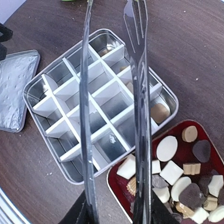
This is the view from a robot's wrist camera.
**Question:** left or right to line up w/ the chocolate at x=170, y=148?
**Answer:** right

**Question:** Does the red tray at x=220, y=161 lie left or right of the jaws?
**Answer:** right

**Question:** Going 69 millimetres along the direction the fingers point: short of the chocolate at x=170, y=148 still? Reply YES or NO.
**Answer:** YES

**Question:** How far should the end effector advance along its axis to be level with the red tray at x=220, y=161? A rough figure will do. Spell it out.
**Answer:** eighty-nine millimetres

